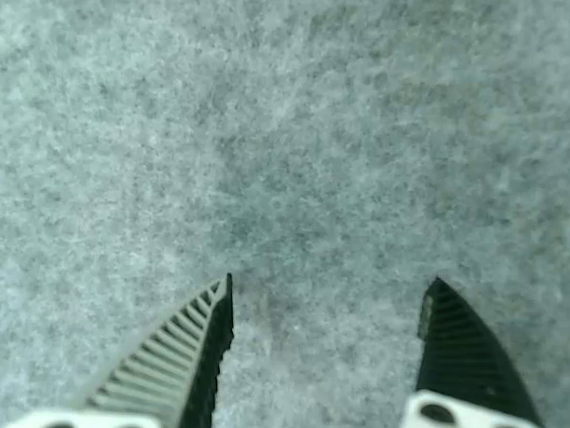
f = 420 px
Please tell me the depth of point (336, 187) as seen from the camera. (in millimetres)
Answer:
138 millimetres.
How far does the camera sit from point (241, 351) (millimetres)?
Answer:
149 millimetres.
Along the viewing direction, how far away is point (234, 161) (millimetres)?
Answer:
140 millimetres.
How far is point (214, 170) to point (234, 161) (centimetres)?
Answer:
0.7 centimetres.
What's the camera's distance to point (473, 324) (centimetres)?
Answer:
10.3 centimetres.
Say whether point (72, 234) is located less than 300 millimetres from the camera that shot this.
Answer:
Yes.
